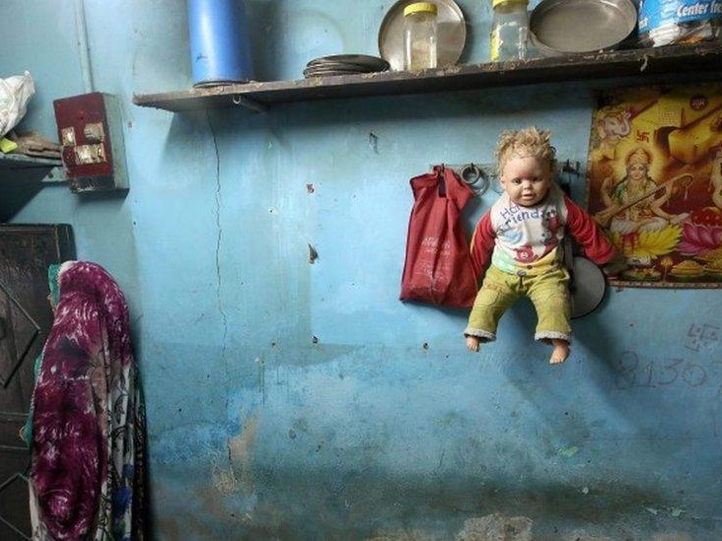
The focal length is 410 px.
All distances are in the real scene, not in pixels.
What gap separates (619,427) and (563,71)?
130 cm

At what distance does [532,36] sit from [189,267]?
5.12ft

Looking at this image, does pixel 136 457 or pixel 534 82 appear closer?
pixel 534 82

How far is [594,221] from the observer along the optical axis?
1.40m

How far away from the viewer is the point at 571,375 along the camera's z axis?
62.4 inches

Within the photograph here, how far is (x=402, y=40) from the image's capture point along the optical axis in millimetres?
1448

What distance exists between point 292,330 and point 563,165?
1216mm

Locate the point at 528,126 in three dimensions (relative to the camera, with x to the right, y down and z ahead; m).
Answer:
(0.58, -0.50, 1.44)

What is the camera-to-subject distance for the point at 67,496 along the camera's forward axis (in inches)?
63.6

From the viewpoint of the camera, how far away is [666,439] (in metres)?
1.56

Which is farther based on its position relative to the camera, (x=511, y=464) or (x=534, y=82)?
(x=511, y=464)

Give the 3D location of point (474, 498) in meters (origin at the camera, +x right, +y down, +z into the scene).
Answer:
(0.47, 0.95, 1.73)

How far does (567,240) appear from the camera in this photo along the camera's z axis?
1.40m

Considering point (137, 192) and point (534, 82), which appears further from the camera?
point (137, 192)

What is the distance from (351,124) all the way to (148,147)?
2.90 ft

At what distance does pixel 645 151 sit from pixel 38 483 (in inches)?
100

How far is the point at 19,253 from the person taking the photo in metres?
1.79

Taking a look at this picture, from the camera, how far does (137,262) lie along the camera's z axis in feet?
6.03

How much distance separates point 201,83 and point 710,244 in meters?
1.80

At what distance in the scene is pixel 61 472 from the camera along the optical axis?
1622 millimetres

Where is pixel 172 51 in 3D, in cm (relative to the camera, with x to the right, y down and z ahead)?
(-77, -89, 165)
